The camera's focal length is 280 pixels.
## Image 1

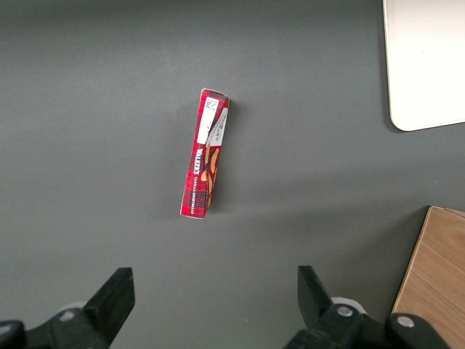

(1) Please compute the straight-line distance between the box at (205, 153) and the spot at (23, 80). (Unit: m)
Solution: about 0.390 m
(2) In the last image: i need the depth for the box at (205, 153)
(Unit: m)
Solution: about 0.476 m
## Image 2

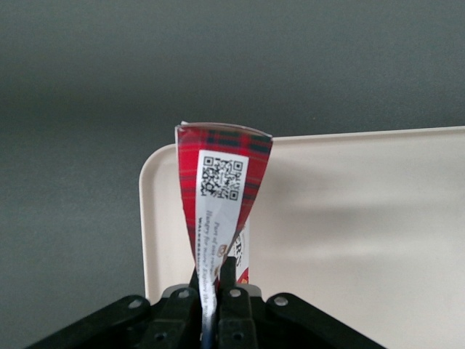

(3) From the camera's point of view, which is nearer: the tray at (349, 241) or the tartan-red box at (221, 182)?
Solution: the tartan-red box
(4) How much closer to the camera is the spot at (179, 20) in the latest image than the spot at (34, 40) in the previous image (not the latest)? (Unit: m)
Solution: 0.262 m
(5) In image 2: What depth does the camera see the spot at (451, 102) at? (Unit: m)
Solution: about 0.268 m
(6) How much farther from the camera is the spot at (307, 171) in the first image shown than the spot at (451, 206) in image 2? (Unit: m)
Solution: 0.293 m
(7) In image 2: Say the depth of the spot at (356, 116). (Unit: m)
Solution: about 0.263 m
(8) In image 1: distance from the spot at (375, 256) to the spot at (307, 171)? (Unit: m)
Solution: about 0.233 m
